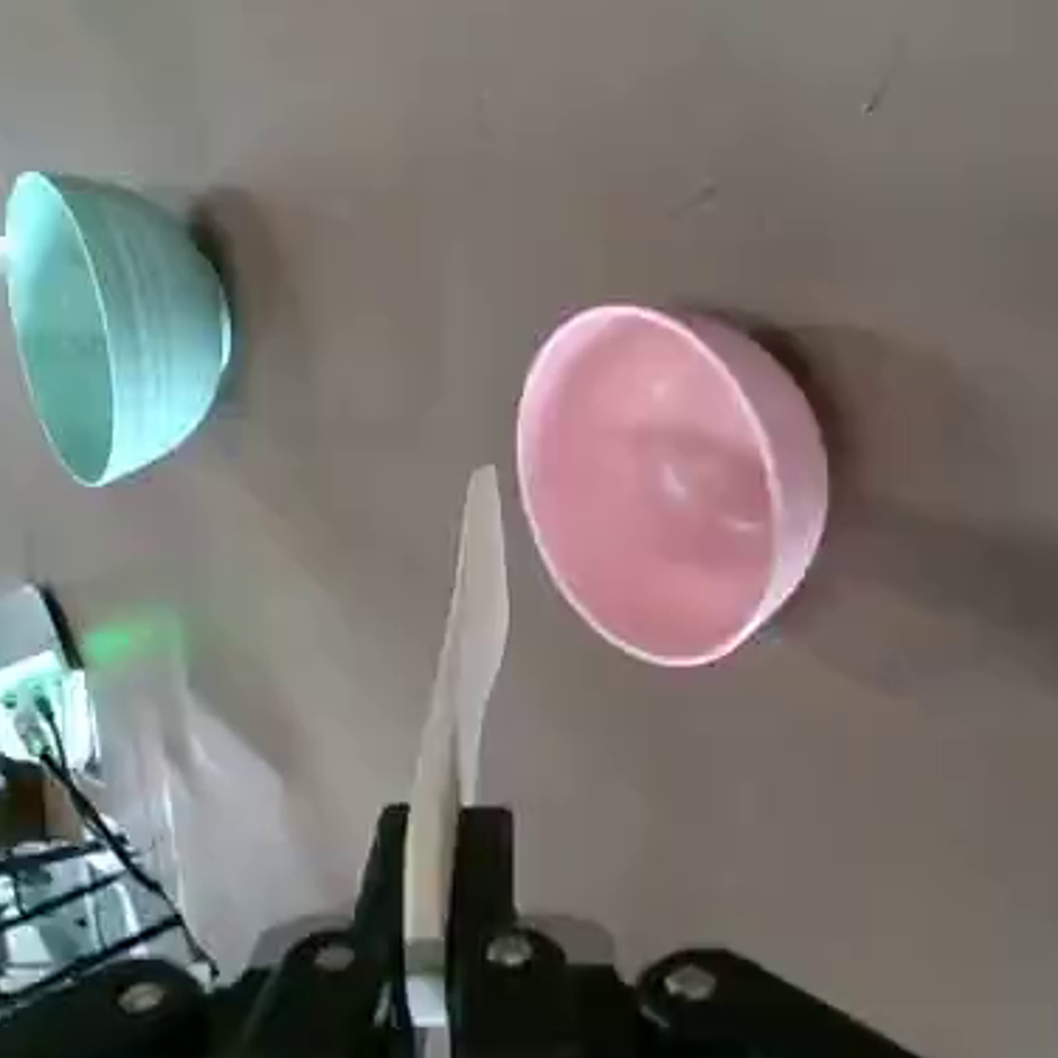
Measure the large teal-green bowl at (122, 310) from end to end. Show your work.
Physical span ≈ 17.0 cm
Edges: (93, 182), (150, 464)
Span in pixels = sqrt((150 - 93)^2 + (464 - 182)^2) = 288 px
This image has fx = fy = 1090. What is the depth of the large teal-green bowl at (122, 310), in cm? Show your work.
Distance from the camera = focal length * physical span / span in pixels = 1090 * 17.0 / 288 = 64.3 cm
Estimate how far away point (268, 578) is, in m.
0.747
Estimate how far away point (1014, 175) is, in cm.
29.3
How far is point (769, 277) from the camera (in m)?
0.363
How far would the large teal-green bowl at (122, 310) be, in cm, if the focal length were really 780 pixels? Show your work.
Distance from the camera = focal length * physical span / span in pixels = 780 * 17.0 / 288 = 46.0 cm
